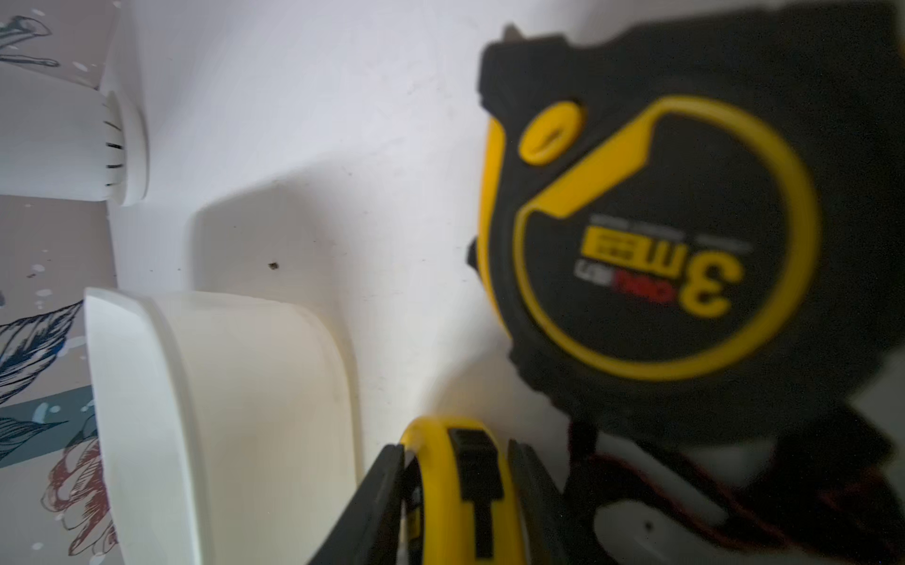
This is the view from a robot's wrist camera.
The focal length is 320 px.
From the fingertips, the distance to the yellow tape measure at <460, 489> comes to 14 millimetres.
